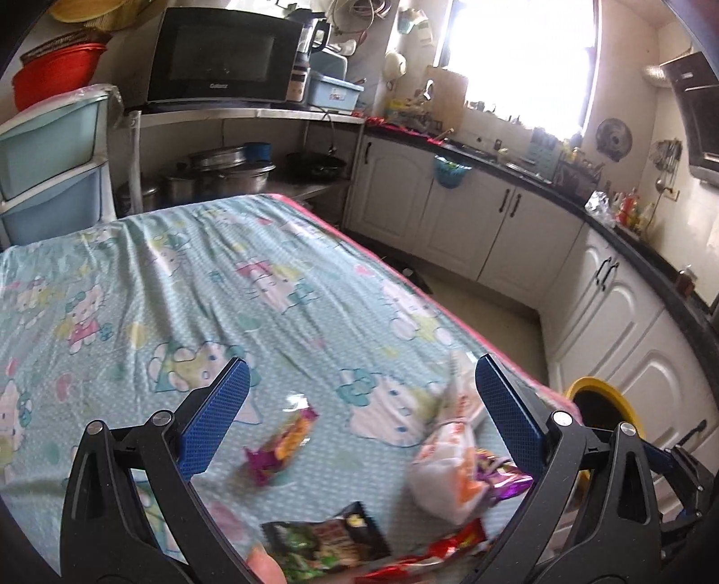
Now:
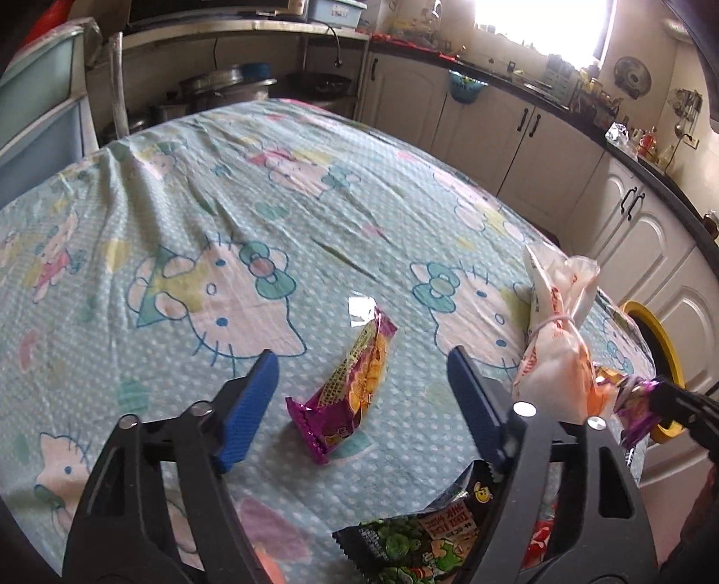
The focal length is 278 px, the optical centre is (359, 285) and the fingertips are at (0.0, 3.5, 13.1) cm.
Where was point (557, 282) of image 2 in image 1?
[469, 390]
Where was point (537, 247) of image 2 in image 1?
[462, 352]
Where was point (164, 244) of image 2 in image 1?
[174, 336]
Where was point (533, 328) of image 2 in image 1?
[438, 420]
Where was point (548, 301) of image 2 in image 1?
[455, 404]
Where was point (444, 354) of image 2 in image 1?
[352, 433]
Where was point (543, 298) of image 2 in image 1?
[452, 399]
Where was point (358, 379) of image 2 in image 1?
[284, 441]
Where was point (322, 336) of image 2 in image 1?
[272, 414]
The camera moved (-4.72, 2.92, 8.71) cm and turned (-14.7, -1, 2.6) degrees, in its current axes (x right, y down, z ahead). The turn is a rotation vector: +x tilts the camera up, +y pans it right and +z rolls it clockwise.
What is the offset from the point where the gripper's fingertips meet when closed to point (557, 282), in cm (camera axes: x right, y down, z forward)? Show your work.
In image 1: (469, 390)
Lens distortion: too large to triangulate
Depth ≈ 16.4 cm
Right of the camera ≈ 14.5 cm
Down from the camera ≈ -0.2 cm
Offset = (right, down, depth) - fingertips = (14.5, -0.2, 16.4) - (0.0, 3.5, 13.1) = (14.5, -3.7, 3.3) cm
Between the fingers? no
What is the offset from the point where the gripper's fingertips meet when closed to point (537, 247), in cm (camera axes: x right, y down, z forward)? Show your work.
In image 1: (462, 352)
Lens distortion: too large to triangulate
Depth ≈ 19.0 cm
Right of the camera ≈ 14.5 cm
Down from the camera ≈ -3.1 cm
Offset = (right, down, depth) - fingertips = (14.5, -3.1, 19.0) - (0.0, 3.5, 13.1) = (14.5, -6.6, 5.9) cm
Between the fingers? no
